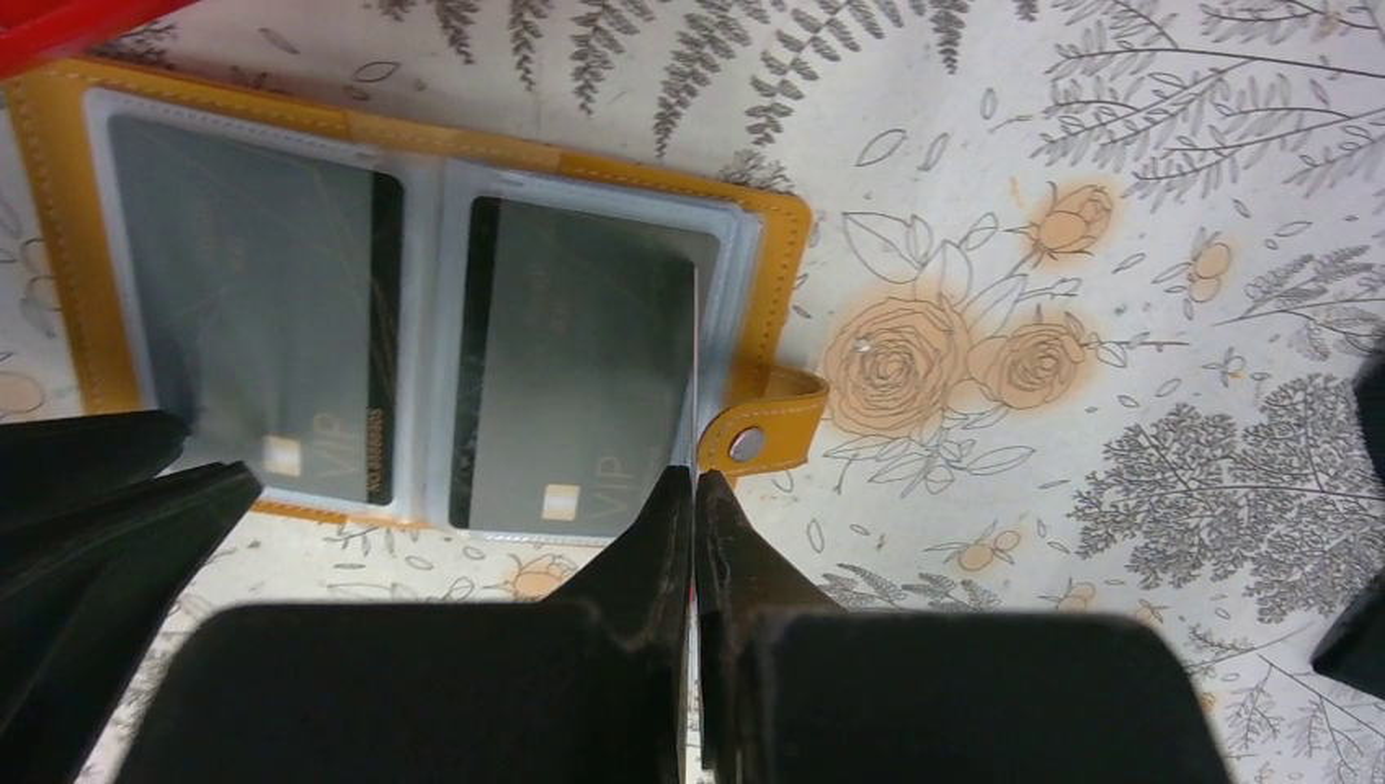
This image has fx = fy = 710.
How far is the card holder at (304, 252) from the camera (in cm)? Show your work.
Actual span ≈ 17.4 cm
Opposite edges: (52, 261), (822, 407)
Span in the image = √((822 − 52)² + (407 − 261)²) = 784 px
Distance from the camera = focal length × actual span ÷ span in the image = 710 × 17.4 ÷ 784 = 15.8 cm
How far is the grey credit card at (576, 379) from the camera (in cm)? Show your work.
Actual span ≈ 5.3 cm
Opposite edges: (462, 360), (684, 397)
Span in the image = √((684 − 462)² + (397 − 360)²) = 225 px
Distance from the camera = focal length × actual span ÷ span in the image = 710 × 5.3 ÷ 225 = 16.7 cm
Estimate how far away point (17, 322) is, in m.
0.155
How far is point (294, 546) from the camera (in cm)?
19.1
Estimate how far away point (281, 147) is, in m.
0.138
